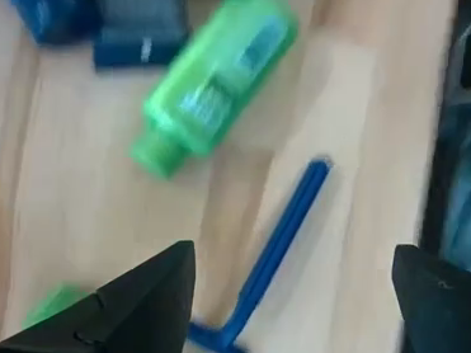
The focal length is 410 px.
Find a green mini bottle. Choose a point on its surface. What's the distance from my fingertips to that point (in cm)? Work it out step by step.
Where the fingertips would meet: at (295, 269), depth ≈ 11.0 cm
Green mini bottle: at (197, 102), depth ≈ 17.9 cm
Forward = object depth − fingertip depth = 17.9 − 11.0 = 6.9 cm
Right of the fingertips ≈ -3.6 cm
Down from the fingertips ≈ -6.0 cm
Distance = √(forward² + right² + down²) = √(6.9² + (-3.6)² + (-6.0)²) = 9.8 cm
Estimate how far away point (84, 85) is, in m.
0.186
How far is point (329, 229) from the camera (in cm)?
23.4
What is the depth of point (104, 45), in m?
0.181
